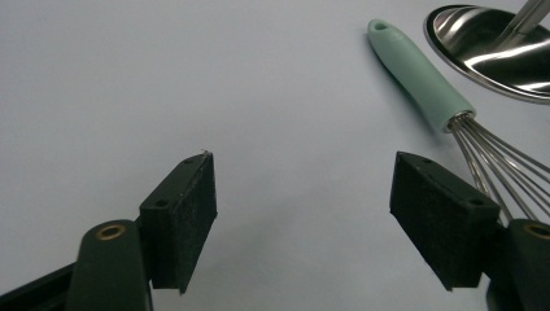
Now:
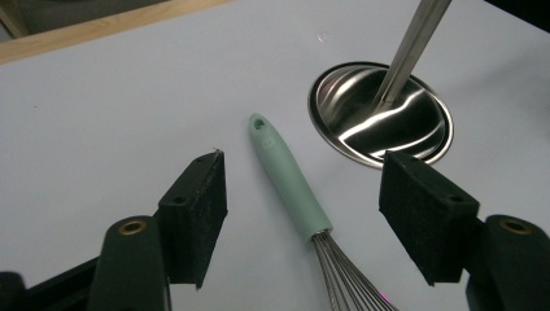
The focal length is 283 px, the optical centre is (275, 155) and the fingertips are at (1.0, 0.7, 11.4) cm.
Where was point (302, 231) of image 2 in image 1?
[437, 117]
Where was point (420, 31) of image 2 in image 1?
out of view
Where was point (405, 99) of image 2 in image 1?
[542, 37]
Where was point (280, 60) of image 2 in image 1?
out of view
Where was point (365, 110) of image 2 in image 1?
[495, 38]
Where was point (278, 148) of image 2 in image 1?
[404, 41]
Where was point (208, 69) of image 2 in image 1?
out of view
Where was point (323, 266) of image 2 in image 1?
[466, 155]
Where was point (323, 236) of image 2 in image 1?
[465, 120]
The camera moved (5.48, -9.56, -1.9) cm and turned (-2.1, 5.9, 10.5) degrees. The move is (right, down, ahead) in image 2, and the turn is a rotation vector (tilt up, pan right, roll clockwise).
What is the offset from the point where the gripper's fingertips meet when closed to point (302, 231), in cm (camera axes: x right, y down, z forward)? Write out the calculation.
In image 1: (437, 117)
Lens distortion: small
With the camera's turn undone = (437, 117) rotated by (2.1, -5.9, -10.5) degrees = (392, 83)
Disparity in y = 83 - 231 = -148 px
Pixels from centre = 83 - 155 = -72 px
Depth = (focal length · move down - pixels from centre · move ahead) / disparity = (283 · (-9.56) - (-72) · (-1.9)) / (-148) = (-2705.48 - 136.8) / (-148) = -2842.28 / (-148) = 19.2 cm
Right of the camera = (x - centre x) · depth / focal length = (302 - 275) · 19.2 / 283 = 1.8 cm
Down from the camera = (y - centre y) · depth / focal length = (231 - 155) · 19.2 / 283 = 5.2 cm
From the fingertips = (right, down, depth) - fingertips = (1.8, 5.2, 19.2) - (1.0, 0.7, 11.4) = (0.8, 4.5, 7.8) cm
Between the fingers? no
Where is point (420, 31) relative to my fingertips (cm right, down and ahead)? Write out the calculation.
In image 1: out of view, so can't triangulate
Depth ≈ 21.1 cm
Right of the camera ≈ 11.0 cm
Down from the camera ≈ -9.4 cm
From the fingertips = (right, down, depth) - fingertips = (11.0, -9.4, 21.1) - (1.0, 0.7, 11.4) = (10.0, -10.1, 9.7) cm
Between the fingers? no
